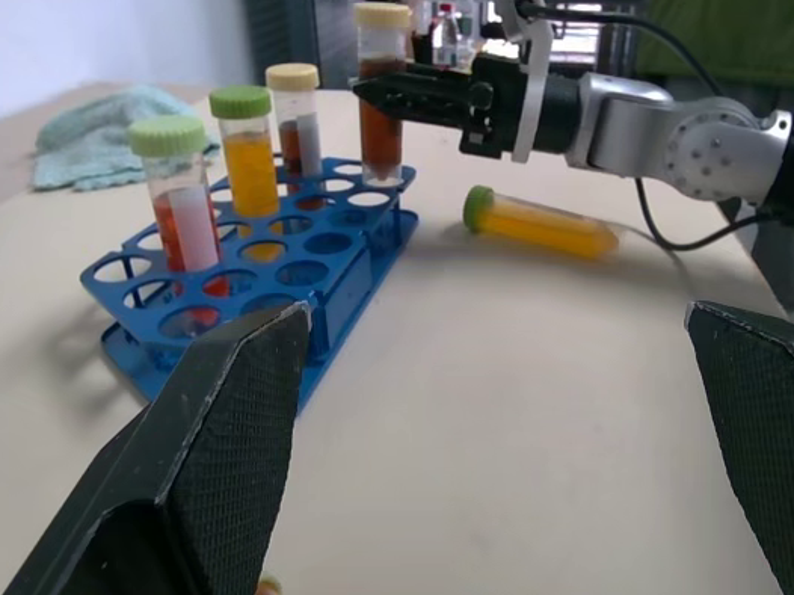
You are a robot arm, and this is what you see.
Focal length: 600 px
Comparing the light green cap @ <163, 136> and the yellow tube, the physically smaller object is the light green cap.
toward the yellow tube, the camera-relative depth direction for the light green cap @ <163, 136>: farther
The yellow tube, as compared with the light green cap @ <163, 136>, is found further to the right in the image.
